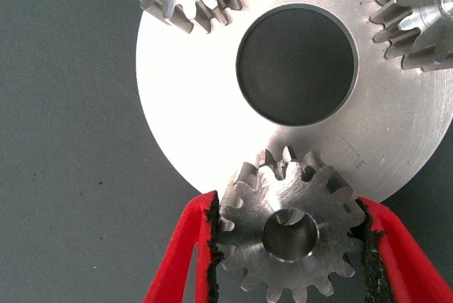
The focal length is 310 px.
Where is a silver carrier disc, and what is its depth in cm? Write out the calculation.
Location: (391, 121)
Edge pixels: (136, 66), (401, 66)
Apparent size = 401 - 136 = 265 px
Physical size ≈ 11.1 cm
Distance = focal length · physical size / apparent size = 310 · 11.1 / 265 = 13.0 cm
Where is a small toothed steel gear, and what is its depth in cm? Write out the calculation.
Location: (285, 234)
Edge pixels: (221, 220), (349, 230)
Apparent size = √((349 - 221)² + (230 - 220)²) = 128 px
Physical size ≈ 3.5 cm
Distance = focal length · physical size / apparent size = 310 · 3.5 / 128 = 8.5 cm
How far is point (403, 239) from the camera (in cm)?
7.4
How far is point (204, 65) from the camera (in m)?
0.13
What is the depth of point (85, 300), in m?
0.15
